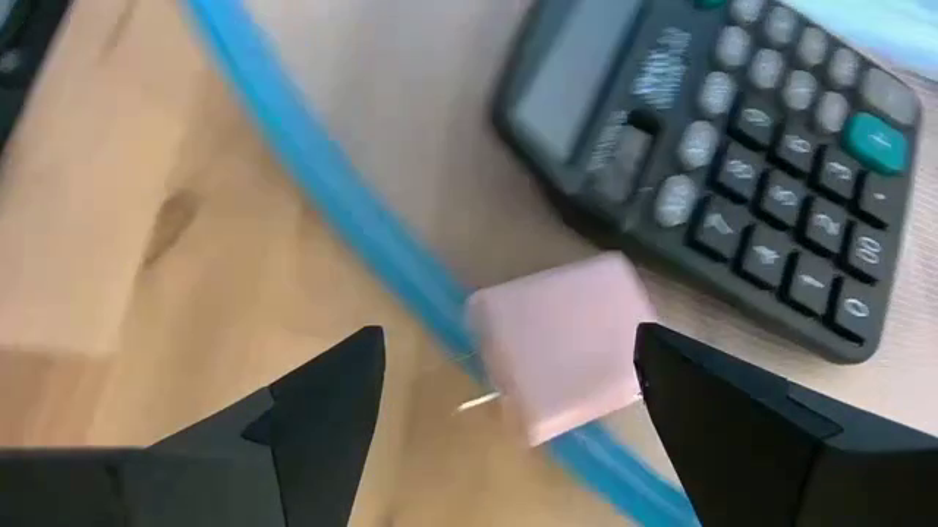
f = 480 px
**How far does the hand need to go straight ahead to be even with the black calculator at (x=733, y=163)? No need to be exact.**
About 6 centimeters

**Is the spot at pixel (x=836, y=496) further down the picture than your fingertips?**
Yes

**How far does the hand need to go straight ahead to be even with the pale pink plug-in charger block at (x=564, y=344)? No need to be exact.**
About 2 centimeters

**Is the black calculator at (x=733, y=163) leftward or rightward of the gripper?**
Right

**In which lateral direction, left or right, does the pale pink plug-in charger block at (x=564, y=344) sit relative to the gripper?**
Right

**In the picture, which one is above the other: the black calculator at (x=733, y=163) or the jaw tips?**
The black calculator at (x=733, y=163)

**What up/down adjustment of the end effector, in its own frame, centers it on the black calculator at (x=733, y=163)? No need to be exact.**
Up 3 centimeters

